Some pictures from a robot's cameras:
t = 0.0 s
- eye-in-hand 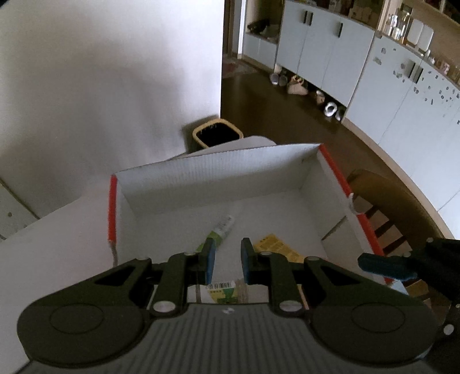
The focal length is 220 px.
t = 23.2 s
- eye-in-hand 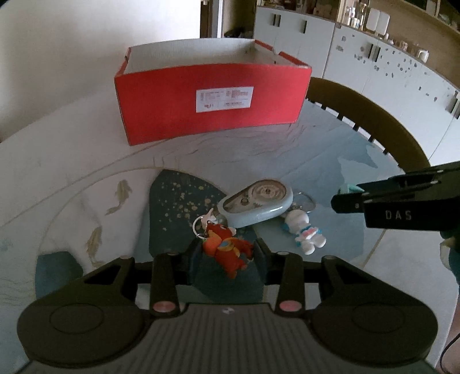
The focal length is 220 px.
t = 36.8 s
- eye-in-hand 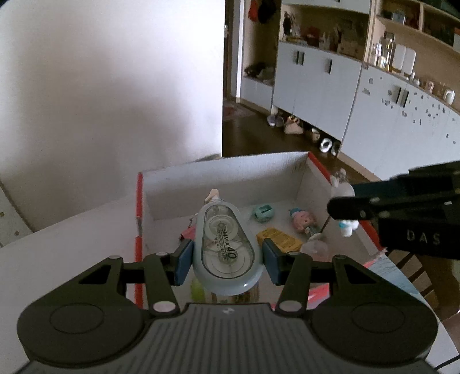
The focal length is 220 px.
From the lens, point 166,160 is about 1136mm away.
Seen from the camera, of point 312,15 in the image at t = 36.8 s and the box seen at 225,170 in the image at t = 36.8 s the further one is point 312,15 in the image at t = 36.8 s.
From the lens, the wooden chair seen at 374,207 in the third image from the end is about 387mm away.
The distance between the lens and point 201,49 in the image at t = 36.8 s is 852mm.
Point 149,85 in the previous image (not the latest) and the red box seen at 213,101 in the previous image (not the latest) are 86mm apart.
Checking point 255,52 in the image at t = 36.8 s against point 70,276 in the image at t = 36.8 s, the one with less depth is point 70,276 in the image at t = 36.8 s.
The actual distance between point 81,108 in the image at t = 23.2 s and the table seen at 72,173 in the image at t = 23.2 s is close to 216mm.
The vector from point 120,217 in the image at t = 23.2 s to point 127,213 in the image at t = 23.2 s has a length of 9mm.
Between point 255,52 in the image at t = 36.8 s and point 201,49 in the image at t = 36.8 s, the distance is 1940mm.
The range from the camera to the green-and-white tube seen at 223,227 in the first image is 290mm.
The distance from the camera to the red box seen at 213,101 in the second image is 262mm.
